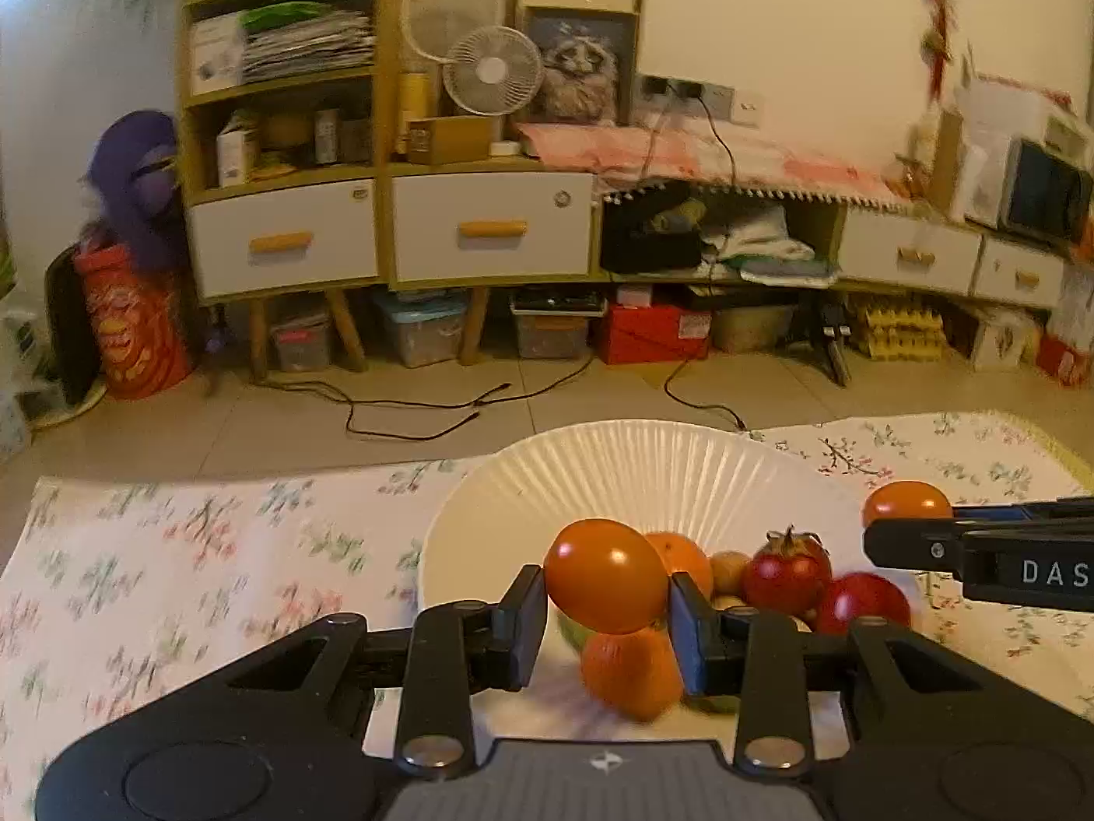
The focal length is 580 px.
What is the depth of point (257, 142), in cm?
82.7
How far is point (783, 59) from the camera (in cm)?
110.5
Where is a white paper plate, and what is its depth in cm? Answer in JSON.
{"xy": [715, 487], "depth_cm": 29.4}
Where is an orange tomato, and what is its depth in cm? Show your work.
Location: (607, 578)
Opposite edges: (545, 576), (667, 576)
Apparent size = 667 - 545 = 122 px
Real size ≈ 3.1 cm
Distance = focal length · real size / apparent size = 580 · 3.1 / 122 = 14.7 cm
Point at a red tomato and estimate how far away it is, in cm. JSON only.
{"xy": [853, 596], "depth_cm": 19.8}
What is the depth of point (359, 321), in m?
1.066
